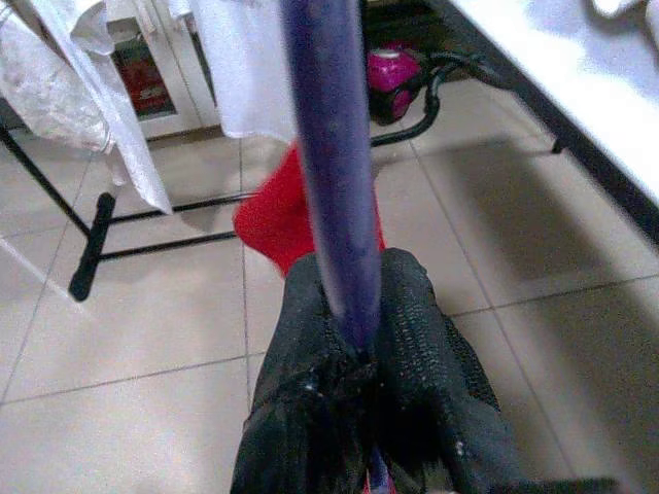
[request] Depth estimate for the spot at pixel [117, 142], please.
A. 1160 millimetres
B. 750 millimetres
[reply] B.
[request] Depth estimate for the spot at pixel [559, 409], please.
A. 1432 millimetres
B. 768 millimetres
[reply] B.
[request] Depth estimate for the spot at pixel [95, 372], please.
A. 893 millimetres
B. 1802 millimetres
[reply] A.
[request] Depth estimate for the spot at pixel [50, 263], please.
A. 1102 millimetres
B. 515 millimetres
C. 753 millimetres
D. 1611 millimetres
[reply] A.
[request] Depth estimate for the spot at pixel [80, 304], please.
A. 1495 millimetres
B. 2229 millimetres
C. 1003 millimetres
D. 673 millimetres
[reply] C.
